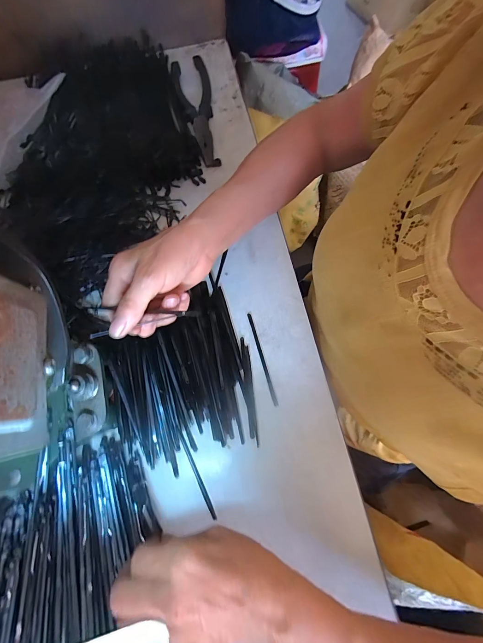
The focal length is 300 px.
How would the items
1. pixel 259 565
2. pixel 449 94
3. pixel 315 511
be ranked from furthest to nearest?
pixel 315 511 → pixel 259 565 → pixel 449 94

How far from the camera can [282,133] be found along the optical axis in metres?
0.307

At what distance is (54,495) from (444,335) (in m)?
0.335

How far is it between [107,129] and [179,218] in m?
0.144

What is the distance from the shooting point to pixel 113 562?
0.272 m

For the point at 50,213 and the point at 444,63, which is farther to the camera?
the point at 50,213

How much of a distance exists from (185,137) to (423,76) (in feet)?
0.955

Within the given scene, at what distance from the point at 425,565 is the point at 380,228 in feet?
1.238

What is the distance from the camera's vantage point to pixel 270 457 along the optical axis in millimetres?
306

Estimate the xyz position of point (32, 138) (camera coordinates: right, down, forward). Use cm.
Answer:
(-22.9, -20.2, 30.7)

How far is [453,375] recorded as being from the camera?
195 mm

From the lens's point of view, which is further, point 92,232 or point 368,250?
point 92,232

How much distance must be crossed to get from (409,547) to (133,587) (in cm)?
33.7

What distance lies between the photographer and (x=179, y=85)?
15.96 inches

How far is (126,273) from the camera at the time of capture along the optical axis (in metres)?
0.249

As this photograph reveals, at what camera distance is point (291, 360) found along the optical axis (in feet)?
1.077

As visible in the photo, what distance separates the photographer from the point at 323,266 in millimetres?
282

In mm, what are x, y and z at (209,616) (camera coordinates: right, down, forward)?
(-21, 182, 207)

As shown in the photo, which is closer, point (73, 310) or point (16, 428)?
point (16, 428)

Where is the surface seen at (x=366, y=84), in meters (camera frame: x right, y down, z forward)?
(0.108, -0.209, 0.248)

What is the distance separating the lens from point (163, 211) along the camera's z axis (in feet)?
1.191

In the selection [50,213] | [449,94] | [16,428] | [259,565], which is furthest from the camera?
[50,213]

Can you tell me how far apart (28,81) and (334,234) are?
504 mm
